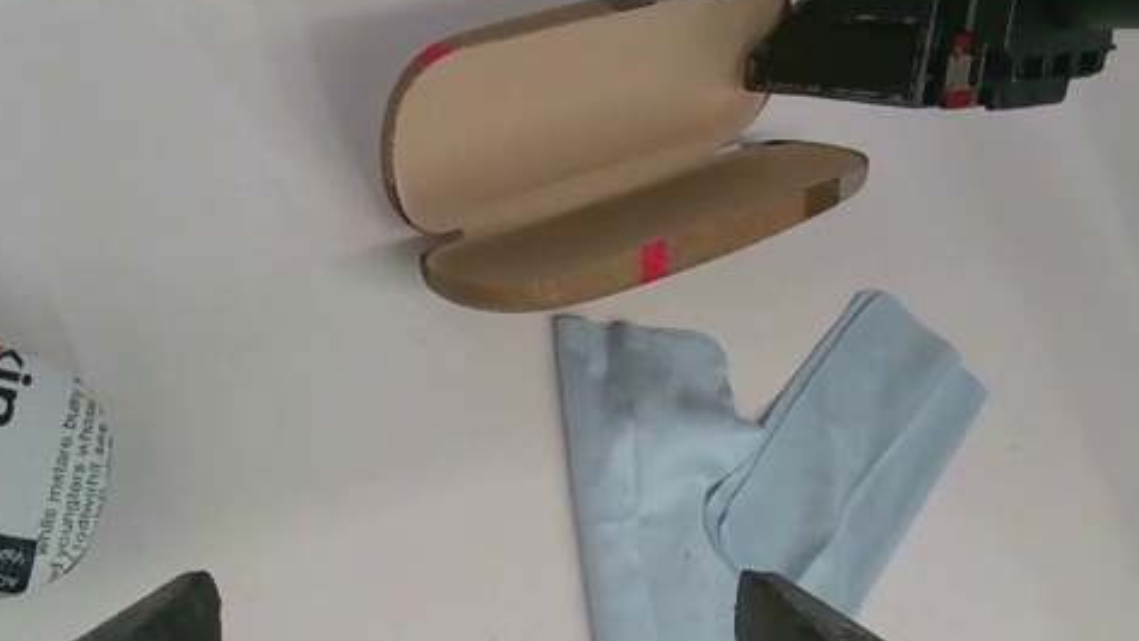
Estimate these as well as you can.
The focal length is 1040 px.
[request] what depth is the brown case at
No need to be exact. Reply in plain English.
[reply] Seen from the camera, the brown case lies at a depth of 32 cm.
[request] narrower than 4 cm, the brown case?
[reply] No
